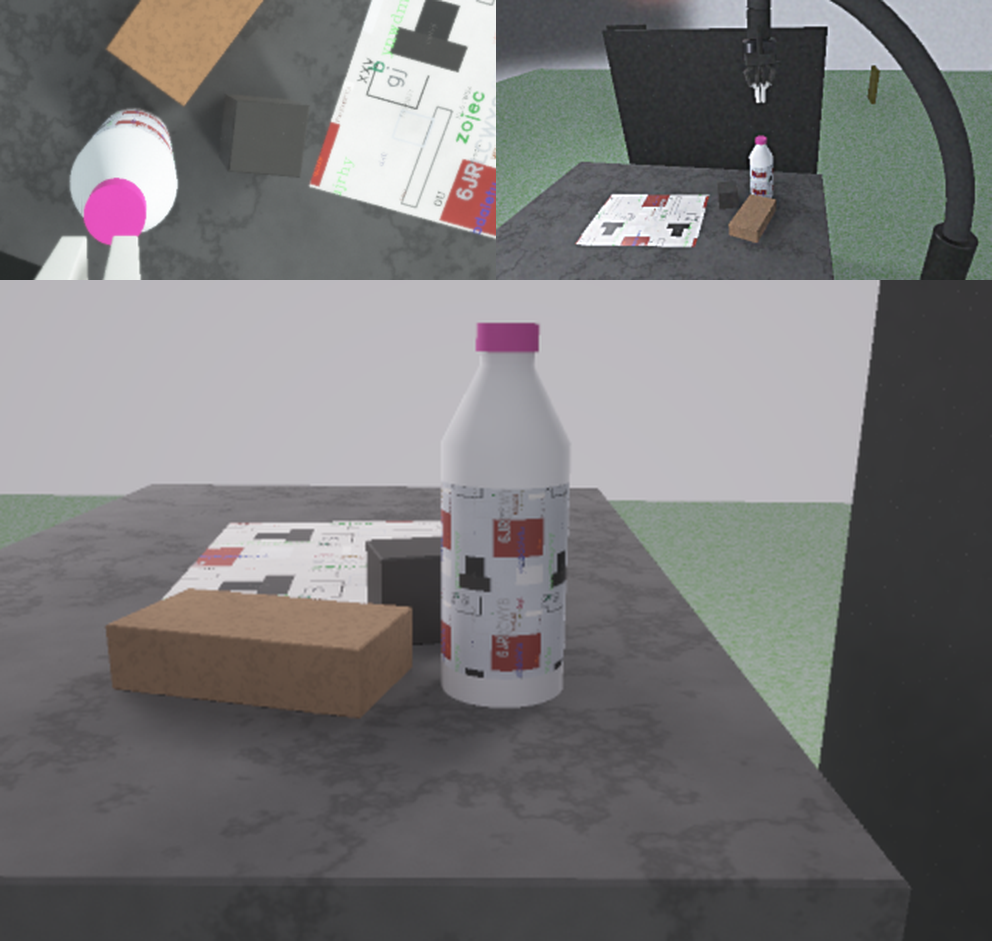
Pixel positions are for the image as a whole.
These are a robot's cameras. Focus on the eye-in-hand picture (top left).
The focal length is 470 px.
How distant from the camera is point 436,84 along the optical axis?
0.433 m

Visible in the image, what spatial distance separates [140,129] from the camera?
0.280m

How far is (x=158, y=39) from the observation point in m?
0.346

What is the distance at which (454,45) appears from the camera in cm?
43.0

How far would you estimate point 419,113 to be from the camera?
43.5 cm

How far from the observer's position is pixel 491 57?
43.8 cm

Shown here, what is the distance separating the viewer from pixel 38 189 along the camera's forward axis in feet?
1.251

